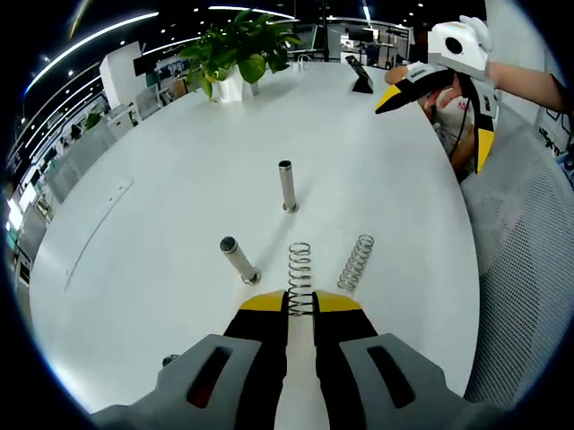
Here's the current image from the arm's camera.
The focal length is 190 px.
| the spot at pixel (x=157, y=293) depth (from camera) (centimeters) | 15 |
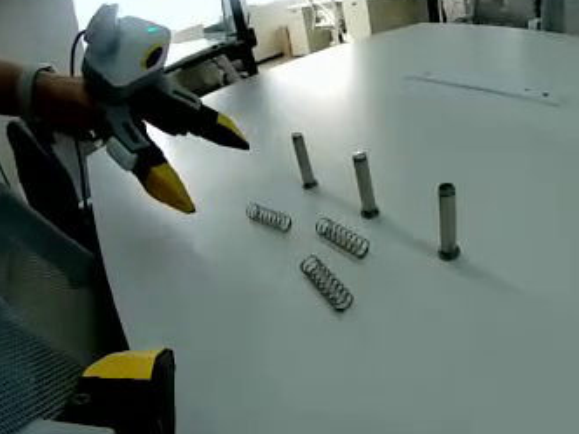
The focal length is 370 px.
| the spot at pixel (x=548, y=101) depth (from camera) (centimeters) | 41 |
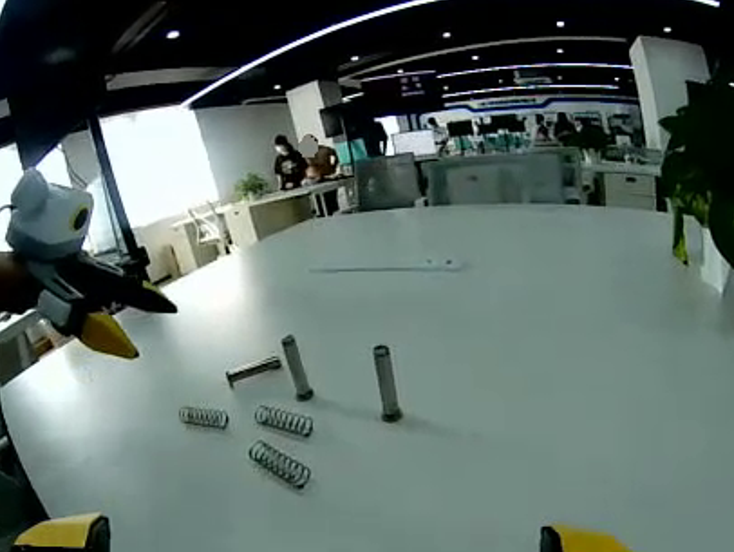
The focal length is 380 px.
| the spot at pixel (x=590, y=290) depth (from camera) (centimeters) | 43 |
